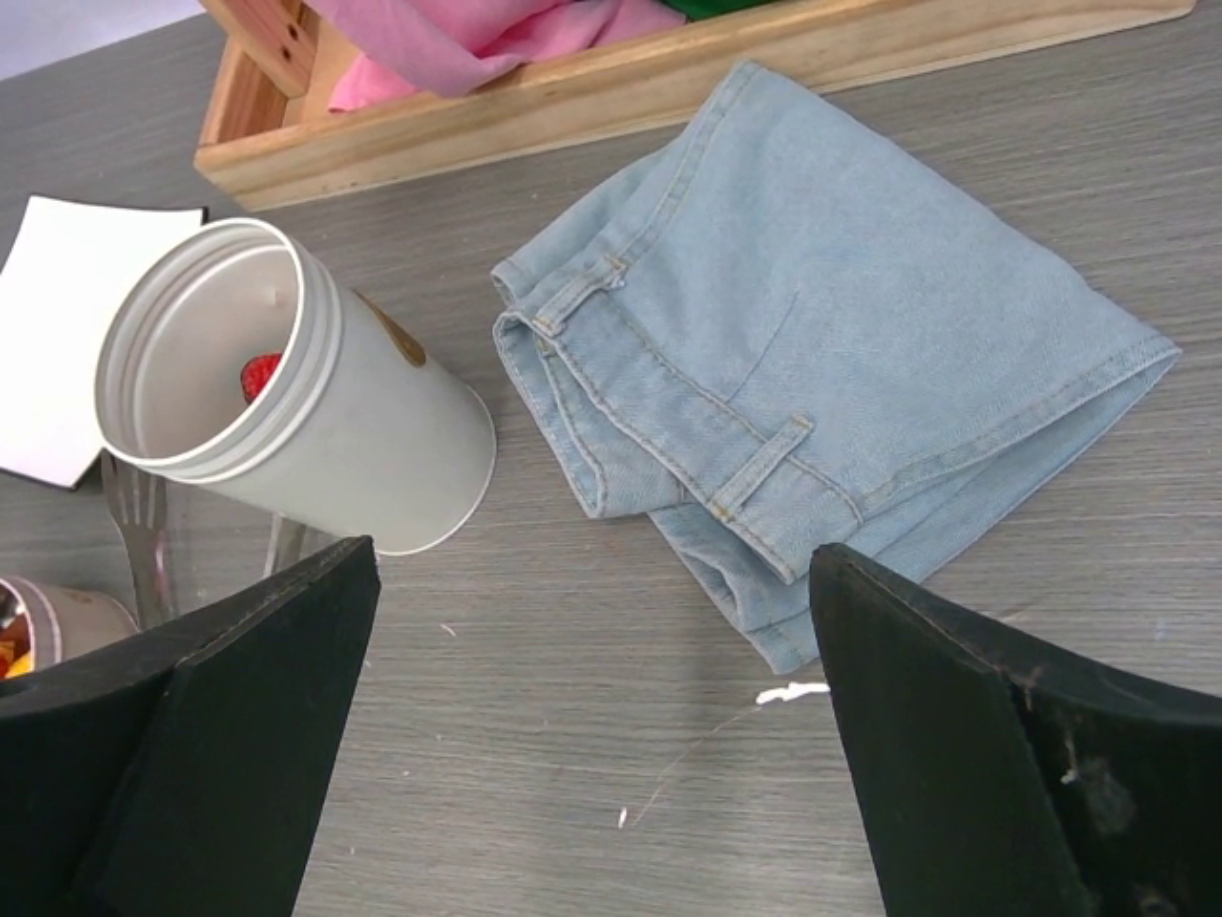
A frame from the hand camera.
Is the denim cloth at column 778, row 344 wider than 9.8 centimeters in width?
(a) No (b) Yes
b
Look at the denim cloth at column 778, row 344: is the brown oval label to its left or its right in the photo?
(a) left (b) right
a
